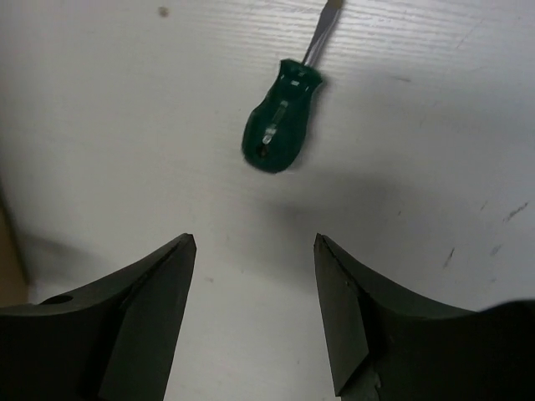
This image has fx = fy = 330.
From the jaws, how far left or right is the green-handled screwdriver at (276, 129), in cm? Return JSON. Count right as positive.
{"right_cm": 1.0}

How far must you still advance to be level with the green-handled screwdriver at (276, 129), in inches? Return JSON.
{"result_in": 2.3}

